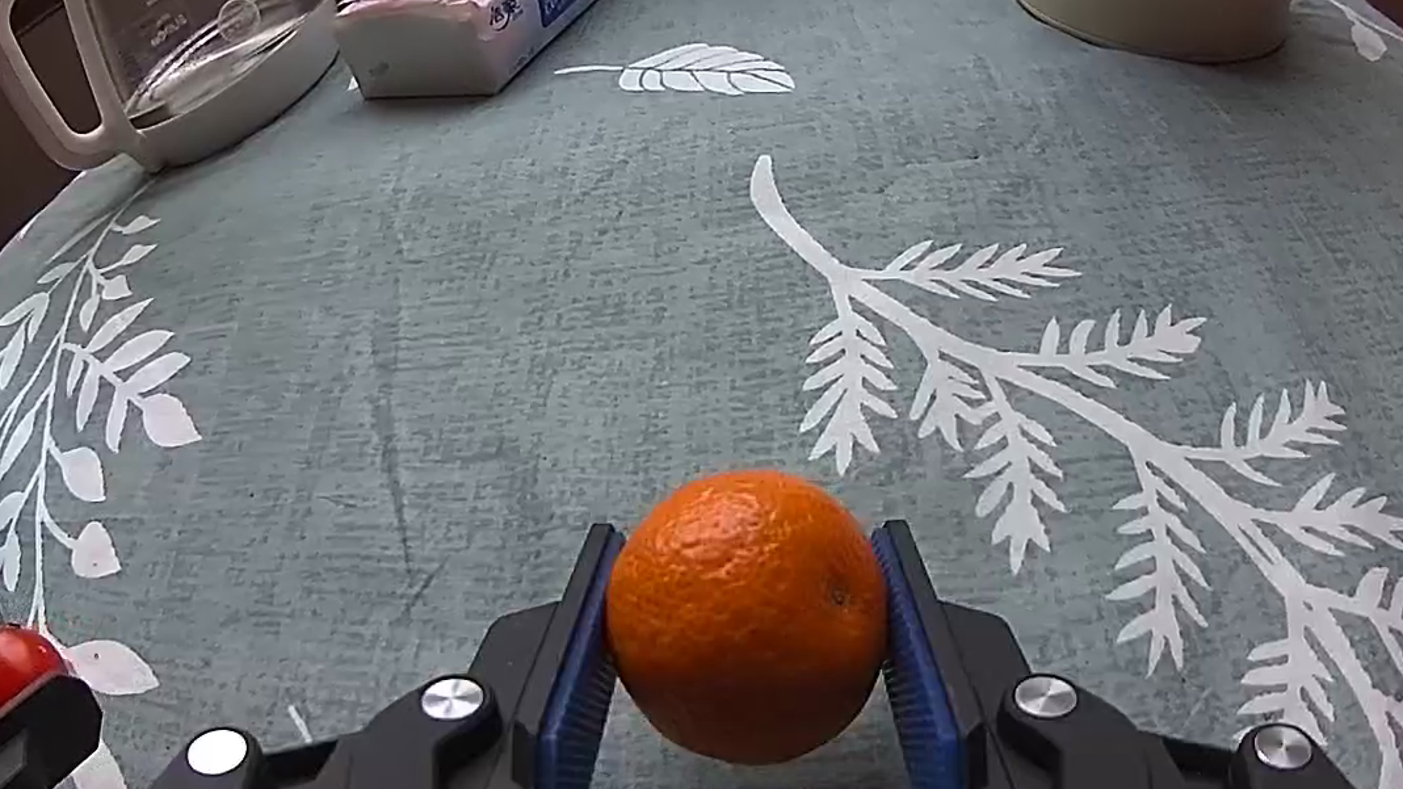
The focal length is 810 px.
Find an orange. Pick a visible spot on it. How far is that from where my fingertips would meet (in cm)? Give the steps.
Where the fingertips would meet: at (756, 561), depth ≈ 12.9 cm
Orange: at (744, 607), depth ≈ 9.1 cm
Ahead = object depth − fingertip depth = 9.1 − 12.9 = -3.8 cm
Right of the fingertips ≈ -0.2 cm
Down from the fingertips ≈ -0.5 cm
Total distance = √(ahead² + right² + down²) = √((-3.8)² + (-0.2)² + (-0.5)²) = 3.8 cm
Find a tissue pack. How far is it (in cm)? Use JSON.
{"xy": [467, 1], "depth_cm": 29.5}
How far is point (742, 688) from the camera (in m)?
0.09
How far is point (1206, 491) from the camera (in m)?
0.14
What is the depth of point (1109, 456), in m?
0.15
